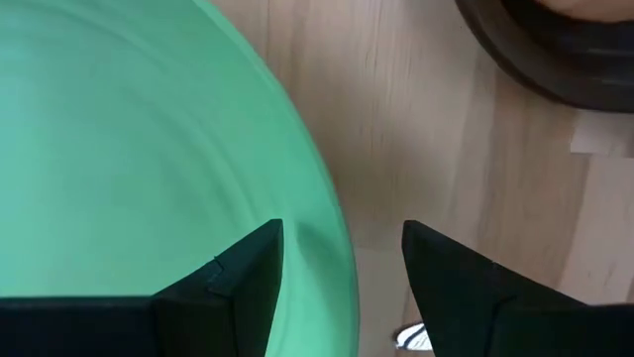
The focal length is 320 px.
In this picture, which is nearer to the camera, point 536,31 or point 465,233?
point 536,31

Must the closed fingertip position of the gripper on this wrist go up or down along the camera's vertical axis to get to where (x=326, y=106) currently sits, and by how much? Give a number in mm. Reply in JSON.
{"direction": "up", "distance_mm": 47}

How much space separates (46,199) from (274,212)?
90mm

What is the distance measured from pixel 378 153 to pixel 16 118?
0.446 feet

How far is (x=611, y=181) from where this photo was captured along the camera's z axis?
0.129 metres

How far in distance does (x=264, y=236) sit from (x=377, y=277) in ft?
0.217

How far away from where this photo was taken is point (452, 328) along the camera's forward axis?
77mm

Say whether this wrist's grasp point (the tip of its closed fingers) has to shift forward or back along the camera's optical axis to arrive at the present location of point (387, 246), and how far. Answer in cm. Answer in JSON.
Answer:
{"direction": "forward", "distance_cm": 2.3}

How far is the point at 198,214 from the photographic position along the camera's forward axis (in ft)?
0.418

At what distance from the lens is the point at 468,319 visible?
0.070m

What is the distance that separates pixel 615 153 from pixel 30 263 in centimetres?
24.0

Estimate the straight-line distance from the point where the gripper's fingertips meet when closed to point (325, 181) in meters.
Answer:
0.023

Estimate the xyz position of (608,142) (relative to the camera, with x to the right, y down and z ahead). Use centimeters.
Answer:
(11.4, -1.5, 12.5)

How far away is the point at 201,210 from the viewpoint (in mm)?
127

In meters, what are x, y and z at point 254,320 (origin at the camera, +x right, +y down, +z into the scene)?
(-0.015, 0.032, 0.074)

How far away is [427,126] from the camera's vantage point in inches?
4.83

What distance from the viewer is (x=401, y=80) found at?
4.68 inches

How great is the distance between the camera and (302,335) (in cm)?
13.5

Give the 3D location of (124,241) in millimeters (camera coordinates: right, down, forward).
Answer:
(-79, 24, 129)

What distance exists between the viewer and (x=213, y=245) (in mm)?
130

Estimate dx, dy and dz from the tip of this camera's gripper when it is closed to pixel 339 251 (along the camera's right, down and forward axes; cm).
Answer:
(-0.3, 0.7, 1.0)

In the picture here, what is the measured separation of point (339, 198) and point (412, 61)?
0.191 feet

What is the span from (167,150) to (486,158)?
12.4 centimetres

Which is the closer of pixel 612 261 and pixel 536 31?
pixel 536 31
